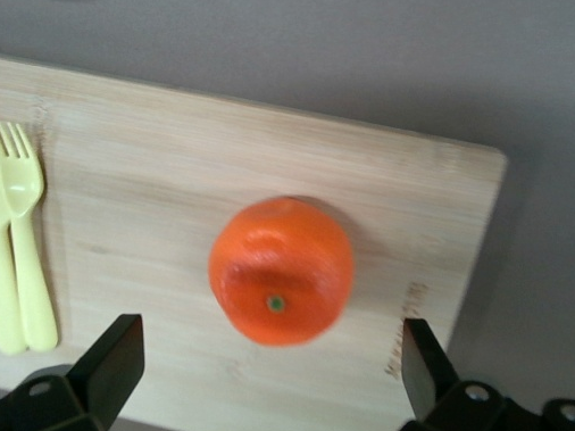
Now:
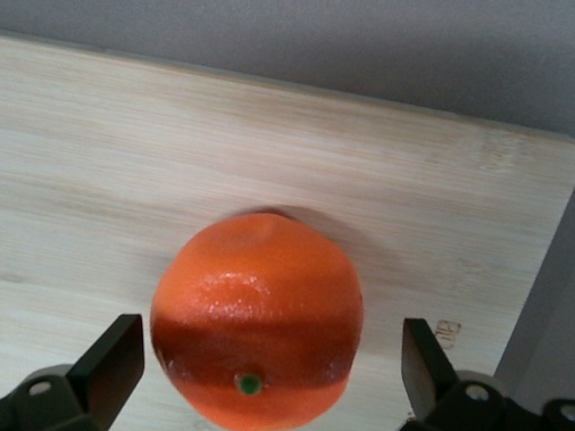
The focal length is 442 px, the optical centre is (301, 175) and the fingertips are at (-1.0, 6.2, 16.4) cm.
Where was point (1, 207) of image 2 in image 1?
[97, 196]
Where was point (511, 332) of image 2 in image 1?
[463, 292]
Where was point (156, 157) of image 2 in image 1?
[210, 161]
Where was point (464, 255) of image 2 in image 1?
[426, 232]
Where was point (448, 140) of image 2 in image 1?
[411, 150]
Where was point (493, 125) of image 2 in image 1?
[441, 140]
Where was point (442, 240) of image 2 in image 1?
[410, 221]
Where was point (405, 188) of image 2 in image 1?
[383, 183]
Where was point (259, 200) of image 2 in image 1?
[280, 191]
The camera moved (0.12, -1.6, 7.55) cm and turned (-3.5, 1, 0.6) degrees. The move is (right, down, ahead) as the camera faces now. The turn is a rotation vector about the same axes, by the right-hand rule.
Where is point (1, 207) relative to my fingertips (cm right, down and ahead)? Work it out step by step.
Match in image 1: (97, 196)
Lens distortion: small
With the camera's turn undone = (97, 196) rotated by (3.5, -1, -0.6) degrees = (88, 171)
Disparity in x = 88 - 1 = 87 px
Pixels from centre = 88 - 301 = -213 px
Depth = (focal length * move right - pixels from centre * move ahead) / disparity = (442 * 0.12 - (-213) * 7.55) / 87 = (53.04 - (-1608.15)) / 87 = 1661.19 / 87 = 19.1 cm
Right of the camera = (x - centre x) * depth / focal length = (1 - 301) * 19.1 / 442 = -13.0 cm
Down from the camera = (y - centre y) * depth / focal length = (207 - 175) * 19.1 / 442 = 1.4 cm
Offset = (right, down, depth) - fingertips = (-13.0, 1.4, 19.1) - (-1.0, 6.2, 16.4) = (-12.0, -4.8, 2.7) cm
Is that point where the fingertips would close? no
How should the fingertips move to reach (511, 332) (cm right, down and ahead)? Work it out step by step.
Match in image 1: (463, 292)
Lens distortion: small
With the camera's turn undone = (463, 292) rotated by (3.5, -1, -0.6) degrees = (453, 261)
Disparity in y = 261 - 332 = -71 px
Pixels from centre = 261 - 175 = 86 px
Depth = (focal length * move down - pixels from centre * move ahead) / disparity = (442 * (-1.6) - 86 * 7.55) / (-71) = (-707.2 - 649.3) / (-71) = -1356.5 / (-71) = 19.1 cm
Right of the camera = (x - centre x) * depth / focal length = (511 - 301) * 19.1 / 442 = 9.1 cm
Down from the camera = (y - centre y) * depth / focal length = (332 - 175) * 19.1 / 442 = 6.8 cm
Offset = (right, down, depth) - fingertips = (9.1, 6.8, 19.1) - (-1.0, 6.2, 16.4) = (10.1, 0.6, 2.7) cm
Is that point where the fingertips would close? no
